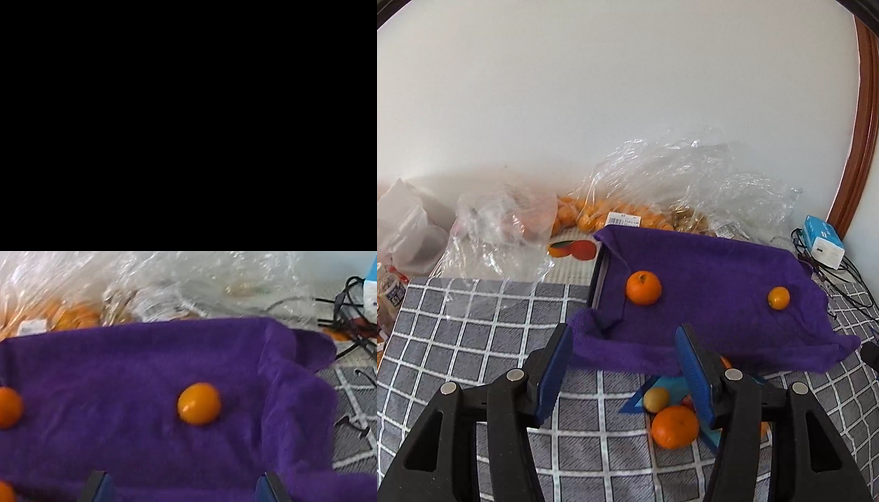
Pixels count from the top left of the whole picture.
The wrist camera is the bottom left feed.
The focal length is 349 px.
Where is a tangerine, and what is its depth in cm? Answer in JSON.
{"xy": [4, 407], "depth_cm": 30.6}
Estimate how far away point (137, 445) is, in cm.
28.0
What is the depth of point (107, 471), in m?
0.266
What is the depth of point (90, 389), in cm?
34.8
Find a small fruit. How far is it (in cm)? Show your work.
Position in the image: (199, 403)
Endpoints: (176, 404), (221, 404)
Span in the image = 221 - 176 = 45 px
Real span ~ 3.6 cm
Depth = focal length * real span / span in the image = 349 * 3.6 / 45 = 27.9 cm
